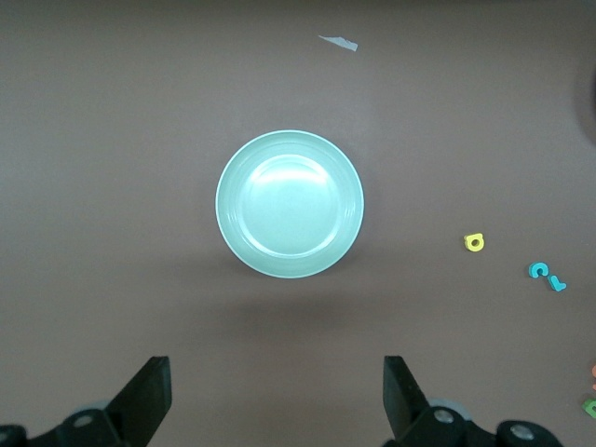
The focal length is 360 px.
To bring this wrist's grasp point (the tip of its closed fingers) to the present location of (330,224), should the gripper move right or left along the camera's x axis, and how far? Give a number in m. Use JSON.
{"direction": "right", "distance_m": 0.051}

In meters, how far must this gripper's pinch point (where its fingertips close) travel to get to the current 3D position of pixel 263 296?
0.36

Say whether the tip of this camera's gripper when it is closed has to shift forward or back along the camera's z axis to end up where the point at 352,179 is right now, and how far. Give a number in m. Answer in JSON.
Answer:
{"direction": "forward", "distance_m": 0.324}

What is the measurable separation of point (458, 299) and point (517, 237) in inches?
4.85

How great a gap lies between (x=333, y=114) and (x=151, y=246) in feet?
1.03

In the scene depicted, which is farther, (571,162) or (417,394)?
(571,162)

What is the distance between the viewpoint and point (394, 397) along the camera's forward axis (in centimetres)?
13.4

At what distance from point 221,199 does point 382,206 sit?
22.3 centimetres

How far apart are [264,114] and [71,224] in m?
0.31

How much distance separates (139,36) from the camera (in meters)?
0.48

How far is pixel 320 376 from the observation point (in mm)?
529

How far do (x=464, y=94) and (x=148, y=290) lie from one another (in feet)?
1.72

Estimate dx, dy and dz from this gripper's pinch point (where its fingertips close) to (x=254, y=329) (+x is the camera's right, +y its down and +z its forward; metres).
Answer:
(-0.056, 0.085, 0.357)

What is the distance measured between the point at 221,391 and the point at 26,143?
1.454 ft

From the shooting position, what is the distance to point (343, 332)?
0.52 metres

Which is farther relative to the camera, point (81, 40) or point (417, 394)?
point (81, 40)

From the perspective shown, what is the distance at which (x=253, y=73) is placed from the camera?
0.49 metres

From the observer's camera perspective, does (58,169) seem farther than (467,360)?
No

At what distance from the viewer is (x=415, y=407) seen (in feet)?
0.37

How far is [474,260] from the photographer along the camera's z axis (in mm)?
519

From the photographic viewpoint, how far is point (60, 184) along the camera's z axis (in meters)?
0.50

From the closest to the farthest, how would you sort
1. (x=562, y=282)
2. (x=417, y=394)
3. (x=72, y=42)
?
1. (x=417, y=394)
2. (x=72, y=42)
3. (x=562, y=282)

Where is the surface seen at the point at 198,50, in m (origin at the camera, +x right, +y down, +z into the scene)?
(-0.139, -0.240, 0.487)

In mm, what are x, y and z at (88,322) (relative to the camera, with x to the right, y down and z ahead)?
(-307, 137, 516)

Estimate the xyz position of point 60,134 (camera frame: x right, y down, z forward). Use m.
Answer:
(-0.330, -0.128, 0.493)

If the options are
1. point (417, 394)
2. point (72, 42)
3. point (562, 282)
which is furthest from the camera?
point (562, 282)

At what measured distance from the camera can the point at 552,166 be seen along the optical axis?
0.51 metres
